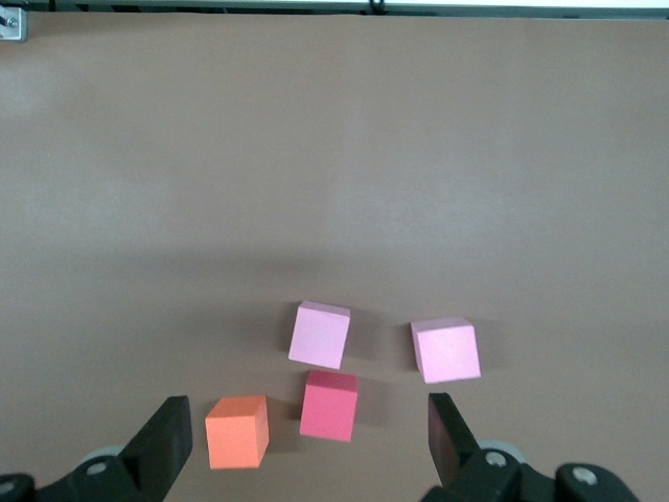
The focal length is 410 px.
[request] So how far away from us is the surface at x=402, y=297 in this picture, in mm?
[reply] approx. 514mm
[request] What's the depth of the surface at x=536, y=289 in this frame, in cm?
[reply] approx. 50.3cm
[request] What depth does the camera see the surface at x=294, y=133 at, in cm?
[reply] approx. 51.3cm
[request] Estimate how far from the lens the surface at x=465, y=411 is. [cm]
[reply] approx. 51.6cm
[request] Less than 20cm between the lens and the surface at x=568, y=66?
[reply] nope
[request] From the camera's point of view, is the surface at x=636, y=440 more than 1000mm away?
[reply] nope
